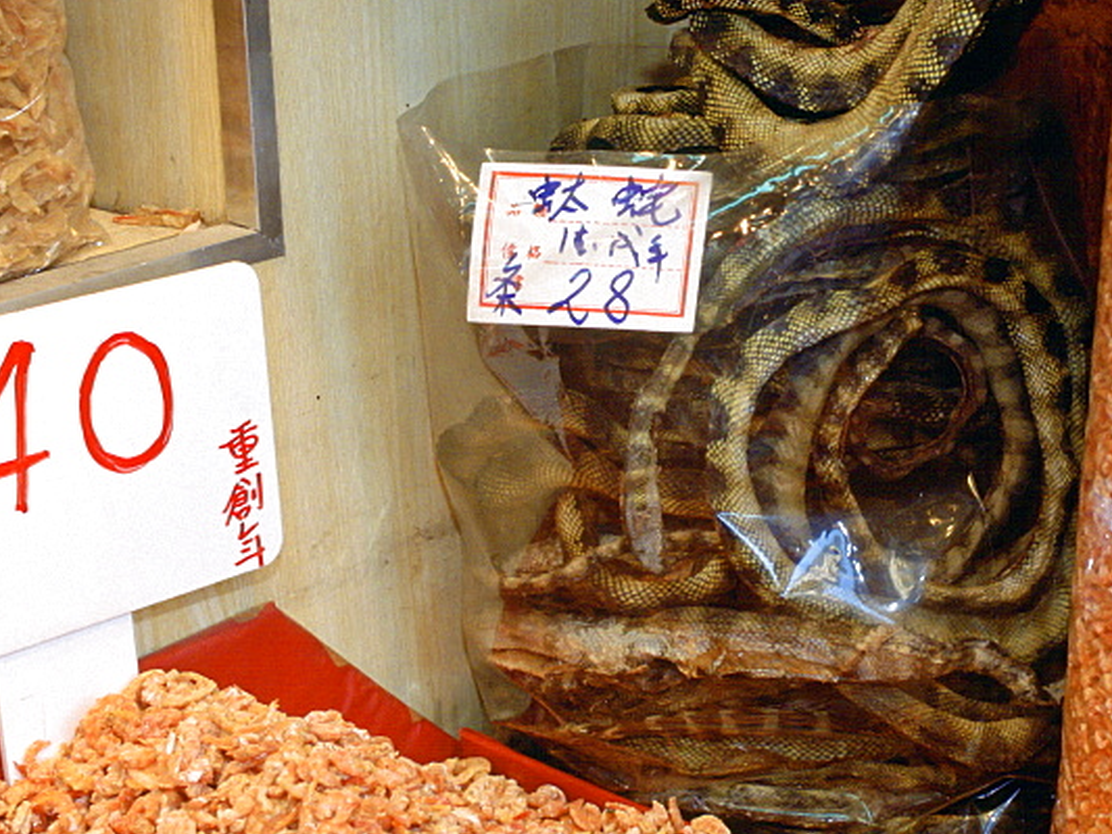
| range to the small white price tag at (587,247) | 42 inches |
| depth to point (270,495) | 45 inches |
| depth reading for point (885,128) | 42 inches |
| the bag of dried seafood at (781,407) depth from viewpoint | 43 inches |
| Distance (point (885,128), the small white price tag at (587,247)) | 5 inches |
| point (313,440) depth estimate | 46 inches |
